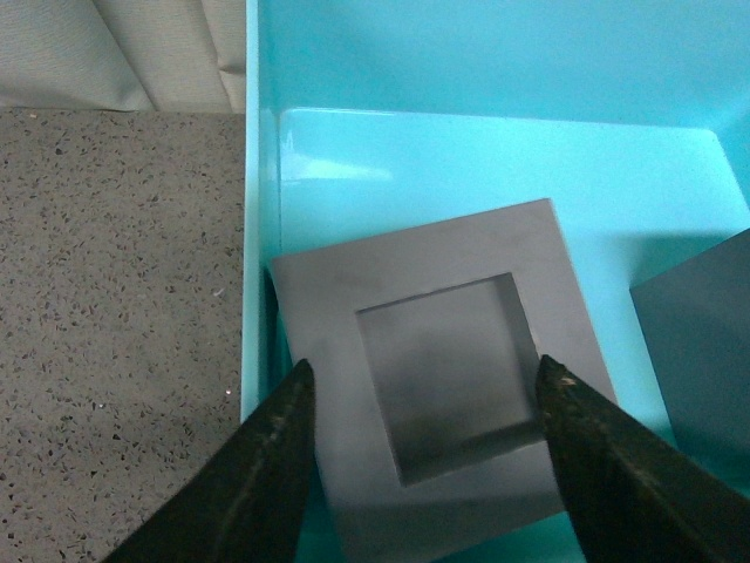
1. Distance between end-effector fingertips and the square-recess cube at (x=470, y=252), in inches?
2.6 inches
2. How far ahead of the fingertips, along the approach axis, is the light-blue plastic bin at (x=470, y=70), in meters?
0.199 meters
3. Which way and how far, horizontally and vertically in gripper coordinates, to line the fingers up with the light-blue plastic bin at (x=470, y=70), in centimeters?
4.2 centimeters right and 4.3 centimeters up
